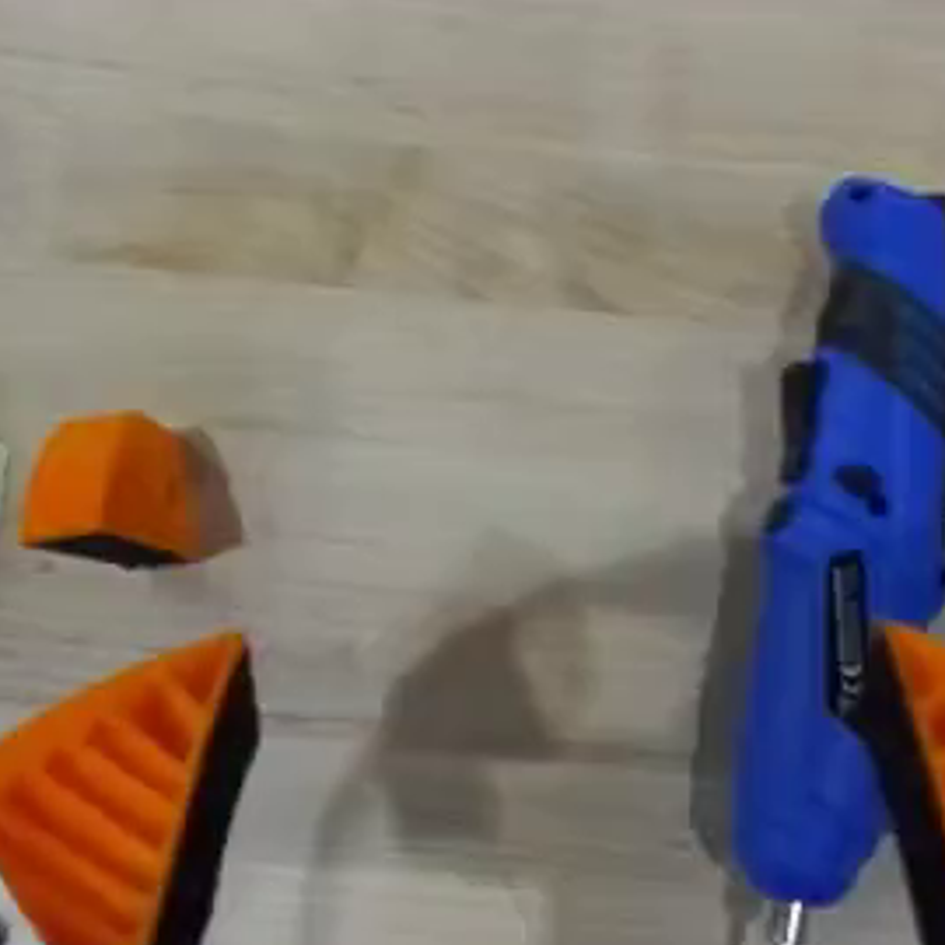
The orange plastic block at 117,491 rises 0.087 m from the table.
